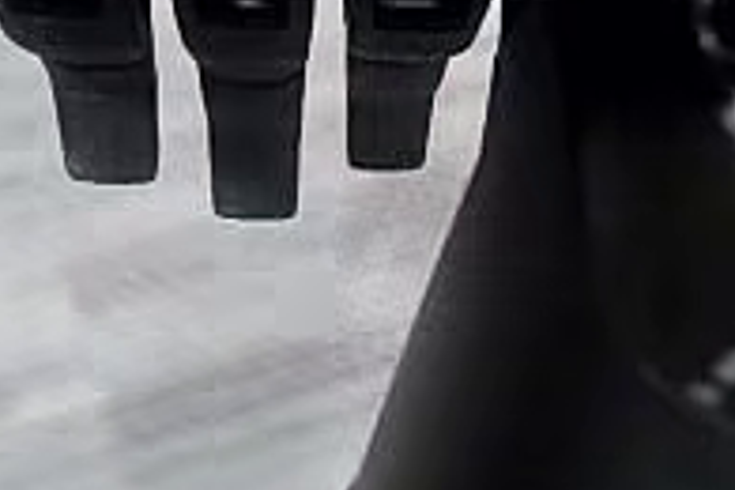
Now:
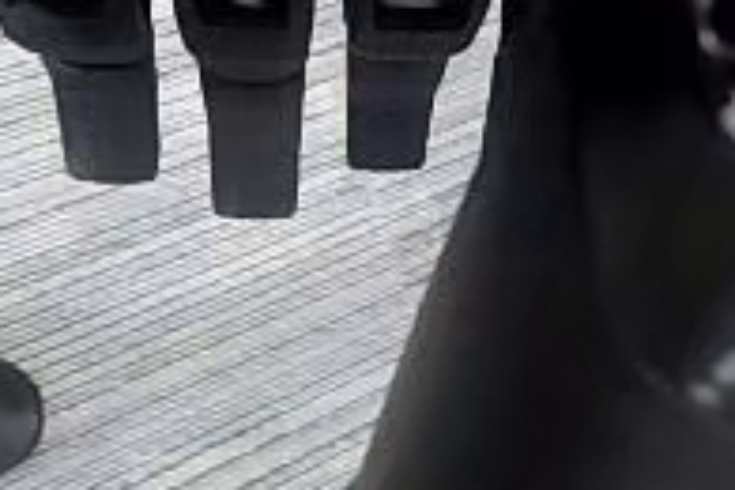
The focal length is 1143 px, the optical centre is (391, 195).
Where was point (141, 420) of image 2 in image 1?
out of view
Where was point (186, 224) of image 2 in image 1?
out of view
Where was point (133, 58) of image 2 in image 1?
on the gripper
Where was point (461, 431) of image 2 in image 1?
on the gripper
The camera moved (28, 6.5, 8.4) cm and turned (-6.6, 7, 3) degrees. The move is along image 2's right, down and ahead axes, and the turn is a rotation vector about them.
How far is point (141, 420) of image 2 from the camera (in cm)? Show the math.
In image 1: out of view, so can't triangulate
Estimated depth ≈ 63.3 cm
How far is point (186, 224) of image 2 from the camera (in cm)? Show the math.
In image 1: out of view, so can't triangulate
Estimated depth ≈ 64.6 cm
